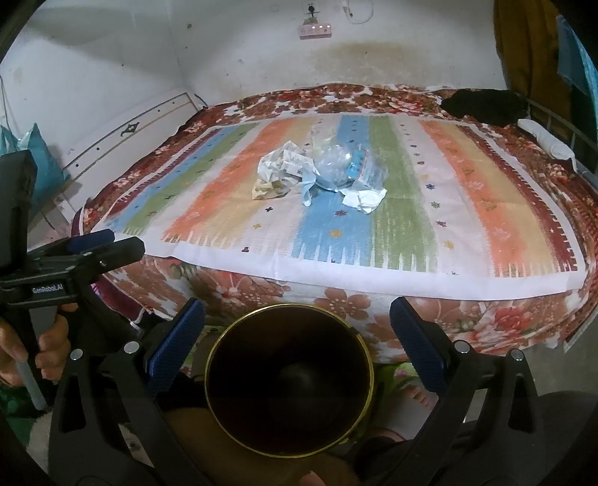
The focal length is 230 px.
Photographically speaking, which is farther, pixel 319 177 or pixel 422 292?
pixel 319 177

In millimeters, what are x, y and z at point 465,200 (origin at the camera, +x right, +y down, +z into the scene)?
(353, -74, 381)

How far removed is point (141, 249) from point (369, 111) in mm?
1048

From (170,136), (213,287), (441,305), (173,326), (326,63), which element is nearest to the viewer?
(173,326)

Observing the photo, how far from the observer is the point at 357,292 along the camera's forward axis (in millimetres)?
324

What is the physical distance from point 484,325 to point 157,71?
1.914 metres

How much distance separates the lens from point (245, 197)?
1.661 feet

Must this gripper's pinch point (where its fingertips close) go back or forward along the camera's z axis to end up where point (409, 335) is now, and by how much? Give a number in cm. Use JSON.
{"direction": "back", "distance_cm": 3.9}

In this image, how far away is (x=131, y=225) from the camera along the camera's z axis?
0.507 meters

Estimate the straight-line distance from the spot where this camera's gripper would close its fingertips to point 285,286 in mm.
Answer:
230

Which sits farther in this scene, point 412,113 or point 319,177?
point 412,113

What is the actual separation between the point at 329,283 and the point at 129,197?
0.731m

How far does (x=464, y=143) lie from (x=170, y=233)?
0.927 metres

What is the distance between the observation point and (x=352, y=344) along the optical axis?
317 millimetres

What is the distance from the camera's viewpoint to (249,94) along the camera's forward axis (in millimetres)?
1286

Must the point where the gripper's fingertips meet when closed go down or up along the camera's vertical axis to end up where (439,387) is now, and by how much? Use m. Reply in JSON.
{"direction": "down", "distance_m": 0.018}

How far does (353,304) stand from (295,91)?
1.301 metres

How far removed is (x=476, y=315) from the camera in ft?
0.917

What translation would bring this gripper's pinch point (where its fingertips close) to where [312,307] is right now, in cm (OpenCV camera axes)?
(2.3, 7.2, 21.2)

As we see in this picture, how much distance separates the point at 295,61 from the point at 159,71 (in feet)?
2.990

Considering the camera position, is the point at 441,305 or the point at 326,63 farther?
the point at 326,63

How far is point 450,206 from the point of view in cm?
38.0

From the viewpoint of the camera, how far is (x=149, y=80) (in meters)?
0.978

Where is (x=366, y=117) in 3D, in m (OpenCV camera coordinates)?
(0.294, -0.501, 0.842)

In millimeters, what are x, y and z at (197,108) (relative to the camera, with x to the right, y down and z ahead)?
(-708, -913, 1355)

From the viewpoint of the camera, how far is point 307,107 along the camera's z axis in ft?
3.410

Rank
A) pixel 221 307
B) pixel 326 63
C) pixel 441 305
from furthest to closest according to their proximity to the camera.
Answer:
pixel 326 63, pixel 221 307, pixel 441 305
